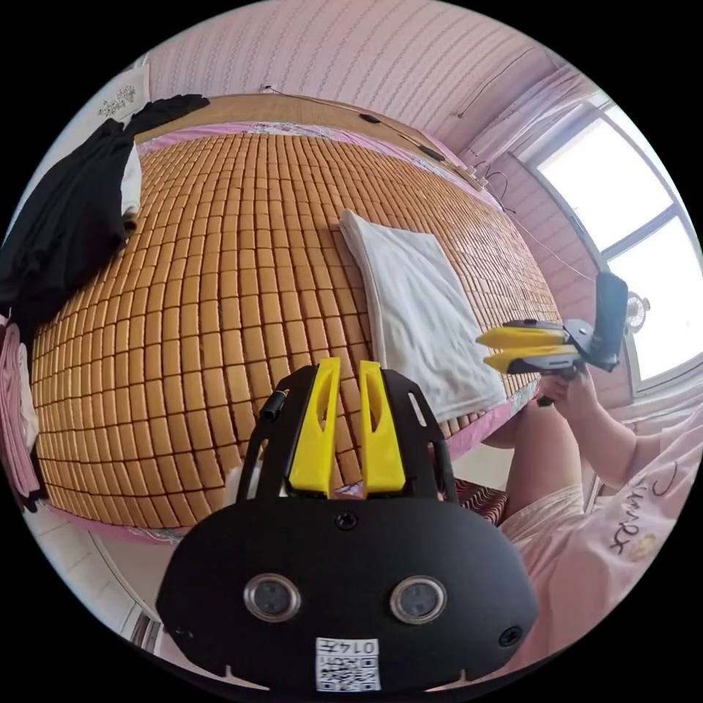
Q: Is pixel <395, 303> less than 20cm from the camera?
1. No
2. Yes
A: 1
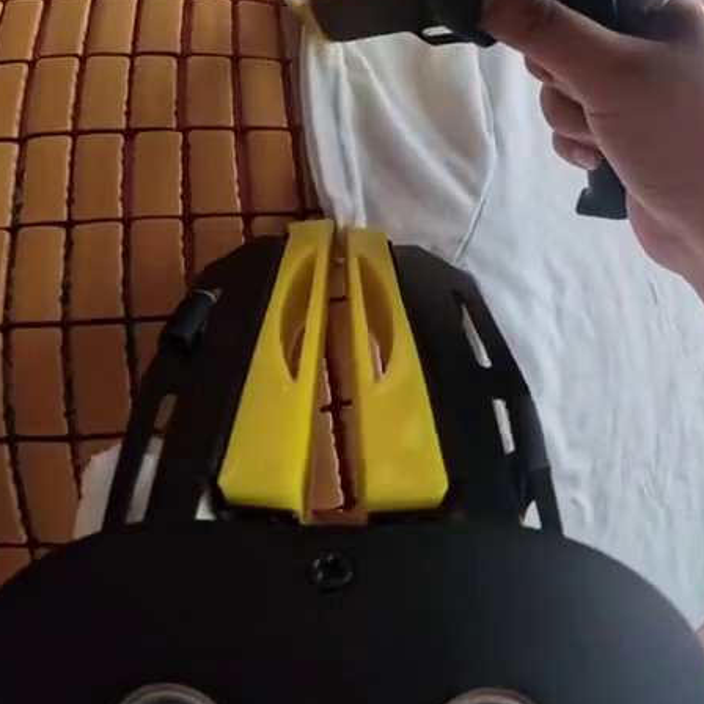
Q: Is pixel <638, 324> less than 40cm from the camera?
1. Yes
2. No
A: 1
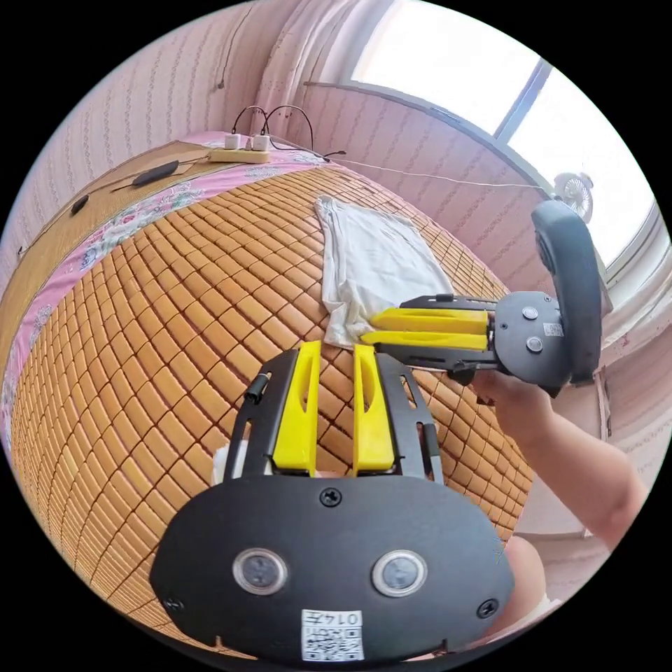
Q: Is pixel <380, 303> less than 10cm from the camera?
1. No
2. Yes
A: 1
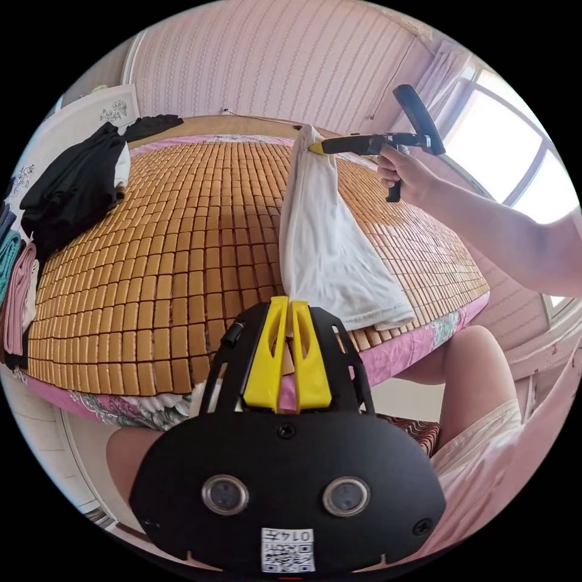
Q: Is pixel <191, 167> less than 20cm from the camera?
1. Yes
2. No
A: 2
